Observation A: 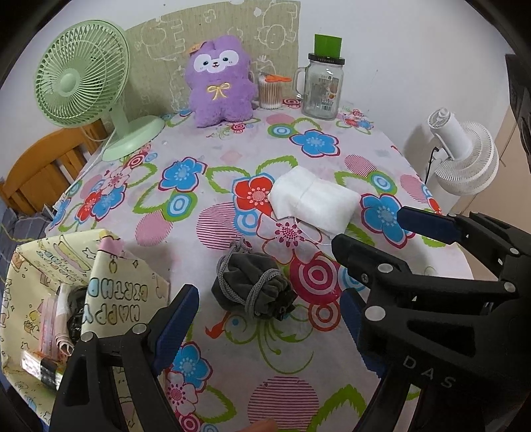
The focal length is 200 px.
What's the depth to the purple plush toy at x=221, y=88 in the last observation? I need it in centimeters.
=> 30.7 cm
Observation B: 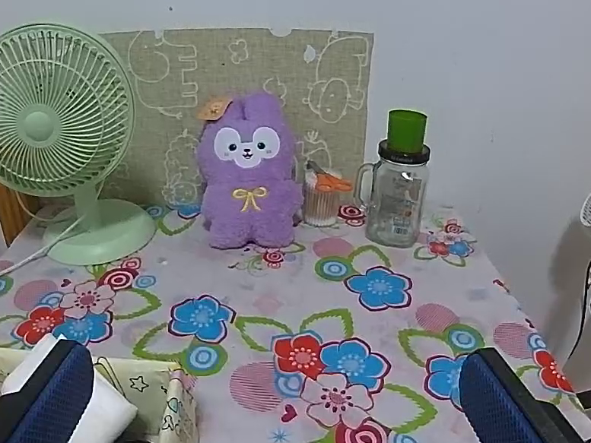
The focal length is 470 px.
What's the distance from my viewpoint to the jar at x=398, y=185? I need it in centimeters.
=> 61.8 cm
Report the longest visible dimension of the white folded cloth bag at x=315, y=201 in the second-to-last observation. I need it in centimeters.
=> 8.8 cm
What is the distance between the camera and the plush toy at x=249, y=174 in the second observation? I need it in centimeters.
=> 62.9 cm
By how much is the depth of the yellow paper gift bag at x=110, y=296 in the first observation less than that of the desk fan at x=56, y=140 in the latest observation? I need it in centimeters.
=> 39.2 cm
